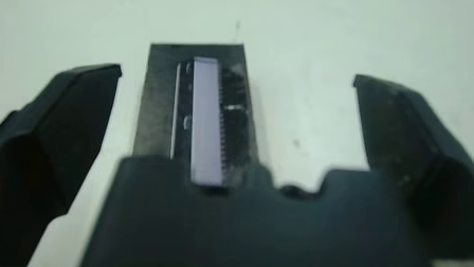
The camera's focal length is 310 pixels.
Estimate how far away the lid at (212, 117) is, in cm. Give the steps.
Actual size ≈ 5.1 cm
Endpoints: (139, 117), (253, 118)
Size in pixels = √((253 − 139)² + (118 − 117)²) = 114 px
Depth = focal length × actual size / size in pixels = 310 × 5.1 / 114 = 13.9 cm
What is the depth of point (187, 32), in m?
0.214
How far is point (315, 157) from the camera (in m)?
0.158
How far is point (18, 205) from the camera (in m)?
0.068
